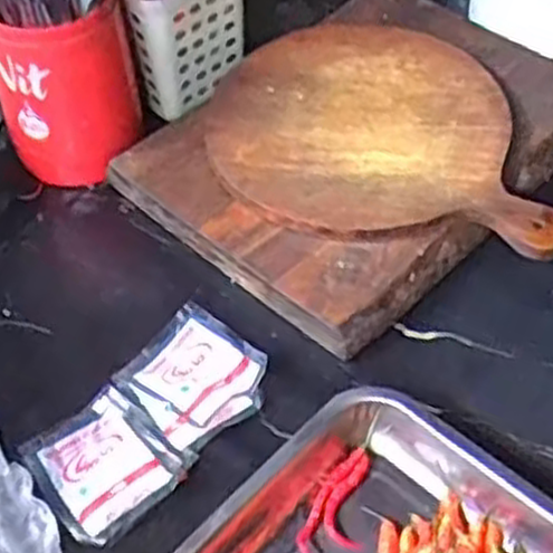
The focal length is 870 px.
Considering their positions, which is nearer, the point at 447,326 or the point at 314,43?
the point at 447,326

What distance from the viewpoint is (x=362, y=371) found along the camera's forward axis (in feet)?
2.130

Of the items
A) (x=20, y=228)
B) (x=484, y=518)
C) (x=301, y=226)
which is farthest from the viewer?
(x=20, y=228)

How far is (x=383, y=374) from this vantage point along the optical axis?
0.646 m

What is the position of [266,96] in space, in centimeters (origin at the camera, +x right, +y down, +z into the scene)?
(-0.9, -16.3, 79.5)

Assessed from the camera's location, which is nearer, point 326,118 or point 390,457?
point 390,457

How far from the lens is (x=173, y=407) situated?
0.628m

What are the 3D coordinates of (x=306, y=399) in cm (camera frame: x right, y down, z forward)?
(2.2, 9.0, 63.7)

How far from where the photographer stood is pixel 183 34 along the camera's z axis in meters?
0.784

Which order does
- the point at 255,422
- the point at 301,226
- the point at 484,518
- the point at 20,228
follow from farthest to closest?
the point at 20,228, the point at 301,226, the point at 255,422, the point at 484,518

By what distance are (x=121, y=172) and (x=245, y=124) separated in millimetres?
117

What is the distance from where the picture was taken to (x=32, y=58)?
699 mm

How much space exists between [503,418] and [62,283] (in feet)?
1.279

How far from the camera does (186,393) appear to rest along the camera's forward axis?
25.01 inches

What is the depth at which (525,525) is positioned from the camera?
554 mm

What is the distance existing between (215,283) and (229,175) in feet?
0.304

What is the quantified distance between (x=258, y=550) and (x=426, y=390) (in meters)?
0.170

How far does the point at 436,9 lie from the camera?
0.896 m

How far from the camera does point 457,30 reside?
2.873 feet

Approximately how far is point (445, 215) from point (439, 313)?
0.079 meters

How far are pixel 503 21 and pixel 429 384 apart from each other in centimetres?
43.0

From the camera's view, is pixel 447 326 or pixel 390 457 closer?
pixel 390 457

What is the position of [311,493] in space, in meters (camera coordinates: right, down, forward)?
(0.023, 0.146, 0.588)
